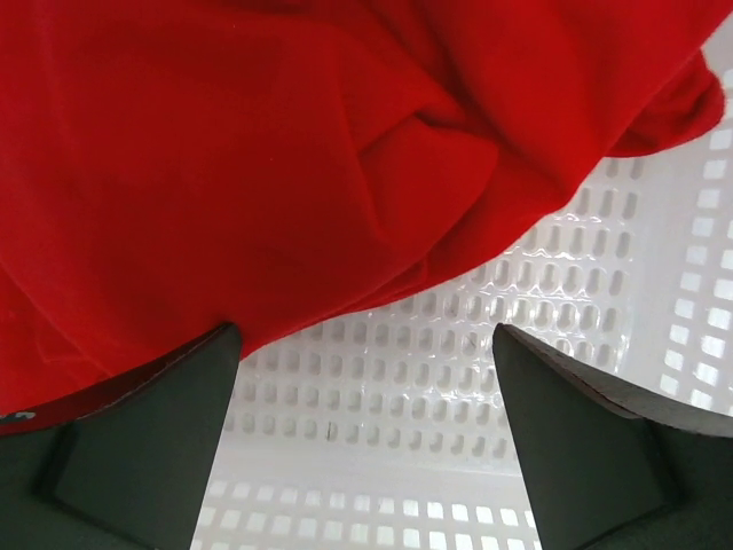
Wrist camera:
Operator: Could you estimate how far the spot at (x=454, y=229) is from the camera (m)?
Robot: 0.153 metres
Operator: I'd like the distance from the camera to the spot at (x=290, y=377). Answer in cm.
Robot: 20.4 centimetres
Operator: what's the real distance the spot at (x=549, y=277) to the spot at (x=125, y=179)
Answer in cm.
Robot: 16.0 centimetres
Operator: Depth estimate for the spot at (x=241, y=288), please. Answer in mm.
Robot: 139 millimetres
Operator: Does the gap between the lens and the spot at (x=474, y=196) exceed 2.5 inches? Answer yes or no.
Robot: yes
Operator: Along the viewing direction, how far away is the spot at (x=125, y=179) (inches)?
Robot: 4.8 inches
